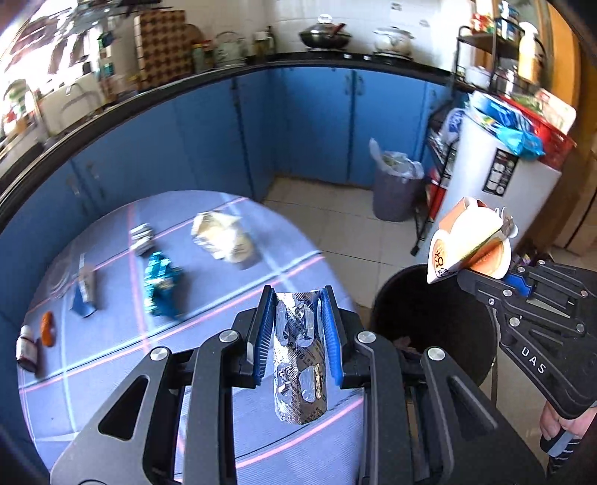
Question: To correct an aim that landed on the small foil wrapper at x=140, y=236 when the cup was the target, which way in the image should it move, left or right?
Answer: right

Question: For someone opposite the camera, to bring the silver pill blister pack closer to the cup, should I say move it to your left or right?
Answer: left

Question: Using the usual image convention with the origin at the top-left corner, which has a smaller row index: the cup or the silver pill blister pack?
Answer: the cup

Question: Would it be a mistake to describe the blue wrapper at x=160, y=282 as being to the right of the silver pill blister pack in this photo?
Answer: yes

